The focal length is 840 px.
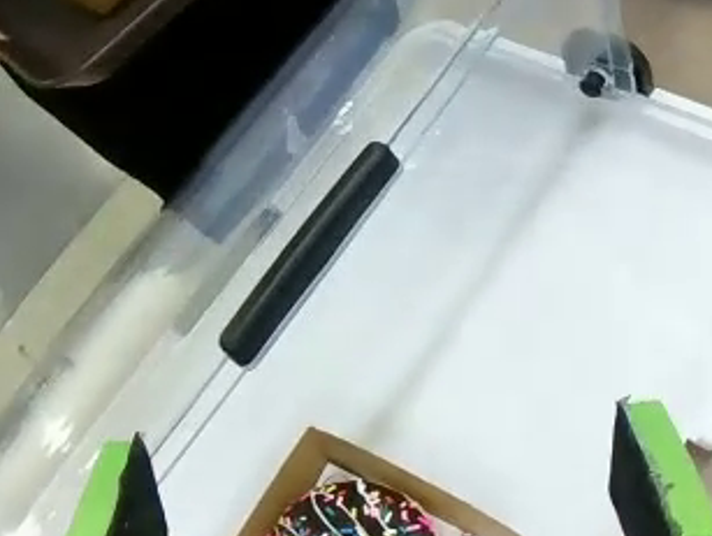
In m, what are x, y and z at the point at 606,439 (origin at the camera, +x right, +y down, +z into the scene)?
(0.128, 0.090, 0.415)

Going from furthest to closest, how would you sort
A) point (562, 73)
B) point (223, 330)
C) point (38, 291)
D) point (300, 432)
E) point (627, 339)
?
point (38, 291) → point (562, 73) → point (300, 432) → point (627, 339) → point (223, 330)

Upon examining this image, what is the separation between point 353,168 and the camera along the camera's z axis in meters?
0.300

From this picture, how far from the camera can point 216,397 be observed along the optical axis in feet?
0.959

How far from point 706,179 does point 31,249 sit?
1775 mm

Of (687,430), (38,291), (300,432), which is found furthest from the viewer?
(38,291)

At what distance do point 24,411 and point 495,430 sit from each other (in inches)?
9.39

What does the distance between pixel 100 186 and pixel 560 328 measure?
5.536ft

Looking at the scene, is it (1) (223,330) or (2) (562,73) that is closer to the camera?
(1) (223,330)

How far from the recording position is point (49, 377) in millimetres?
336

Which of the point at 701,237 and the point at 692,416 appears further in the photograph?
the point at 701,237

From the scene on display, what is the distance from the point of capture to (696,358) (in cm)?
41.6

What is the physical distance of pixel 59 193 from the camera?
1.992 m

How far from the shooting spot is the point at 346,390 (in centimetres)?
47.6

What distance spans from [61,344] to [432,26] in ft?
0.685

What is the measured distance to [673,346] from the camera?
0.424m

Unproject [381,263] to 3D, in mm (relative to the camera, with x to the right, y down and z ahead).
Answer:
(15, -3, 507)

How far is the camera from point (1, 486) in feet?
1.033

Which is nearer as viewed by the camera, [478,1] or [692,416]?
[478,1]

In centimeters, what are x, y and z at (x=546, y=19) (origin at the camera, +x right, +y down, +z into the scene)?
(9.9, -12.7, 41.3)

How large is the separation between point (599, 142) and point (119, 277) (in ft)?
0.978

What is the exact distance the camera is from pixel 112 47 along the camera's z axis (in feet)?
1.419

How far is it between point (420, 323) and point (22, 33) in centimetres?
29.6
